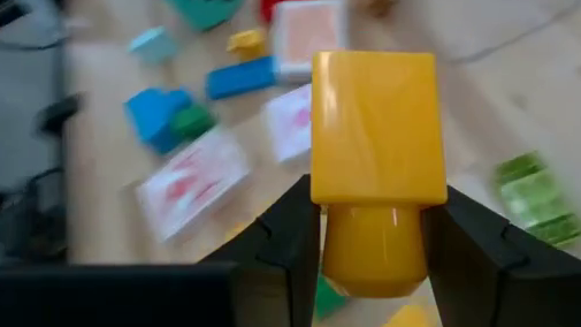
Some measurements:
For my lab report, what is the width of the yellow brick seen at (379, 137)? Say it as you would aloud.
three centimetres
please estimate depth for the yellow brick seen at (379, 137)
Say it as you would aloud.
nine centimetres
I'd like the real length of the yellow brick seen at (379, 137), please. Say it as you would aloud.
six centimetres
